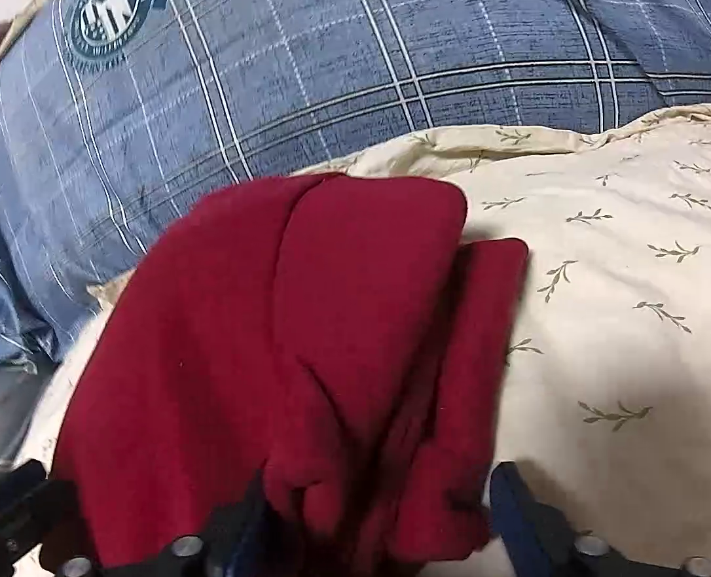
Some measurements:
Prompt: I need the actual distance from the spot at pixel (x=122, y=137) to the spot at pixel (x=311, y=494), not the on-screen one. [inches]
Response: roughly 15.7 inches

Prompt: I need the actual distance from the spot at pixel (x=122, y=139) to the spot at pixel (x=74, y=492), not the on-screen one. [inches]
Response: roughly 13.8 inches

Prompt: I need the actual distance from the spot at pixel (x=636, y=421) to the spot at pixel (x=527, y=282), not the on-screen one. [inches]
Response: roughly 3.3 inches

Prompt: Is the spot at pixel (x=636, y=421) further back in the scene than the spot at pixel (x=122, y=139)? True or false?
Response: false

